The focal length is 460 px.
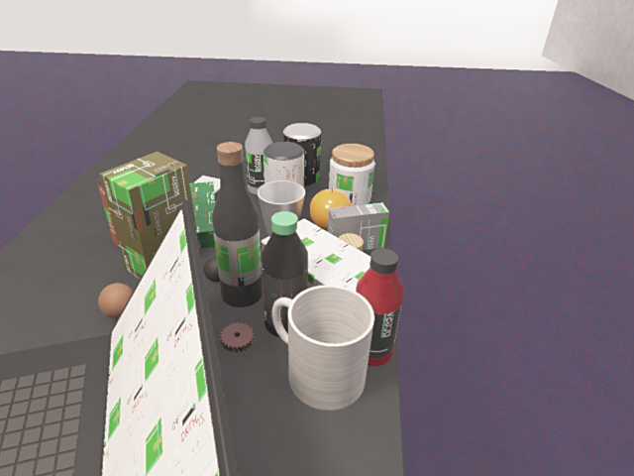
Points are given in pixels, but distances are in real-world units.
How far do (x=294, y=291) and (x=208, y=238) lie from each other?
250mm

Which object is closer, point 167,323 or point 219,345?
point 167,323

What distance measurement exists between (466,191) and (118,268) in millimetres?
2315

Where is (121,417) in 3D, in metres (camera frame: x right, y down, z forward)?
(-0.190, 0.175, 0.439)

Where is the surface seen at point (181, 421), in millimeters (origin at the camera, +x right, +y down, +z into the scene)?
(-98, 134, 331)

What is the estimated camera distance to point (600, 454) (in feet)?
4.614

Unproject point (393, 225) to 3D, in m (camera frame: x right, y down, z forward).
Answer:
(0.390, -0.063, 2.379)

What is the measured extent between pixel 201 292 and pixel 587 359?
173.5cm

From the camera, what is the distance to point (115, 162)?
1.015m

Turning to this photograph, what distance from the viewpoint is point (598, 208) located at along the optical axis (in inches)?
101.38

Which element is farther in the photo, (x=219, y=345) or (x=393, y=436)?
(x=219, y=345)

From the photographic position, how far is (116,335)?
553mm

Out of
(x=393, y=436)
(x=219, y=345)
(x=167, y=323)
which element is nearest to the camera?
(x=167, y=323)

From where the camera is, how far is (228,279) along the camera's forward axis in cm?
62.3

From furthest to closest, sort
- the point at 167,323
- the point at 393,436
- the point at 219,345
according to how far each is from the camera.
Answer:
the point at 219,345
the point at 393,436
the point at 167,323

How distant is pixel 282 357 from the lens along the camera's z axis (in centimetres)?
58.0

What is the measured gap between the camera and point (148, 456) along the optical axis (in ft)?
1.177

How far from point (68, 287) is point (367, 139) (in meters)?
0.758

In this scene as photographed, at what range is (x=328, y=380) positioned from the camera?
49.1 cm

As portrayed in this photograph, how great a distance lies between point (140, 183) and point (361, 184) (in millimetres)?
402

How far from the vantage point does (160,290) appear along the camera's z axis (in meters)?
0.472

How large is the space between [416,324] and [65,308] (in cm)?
140.9
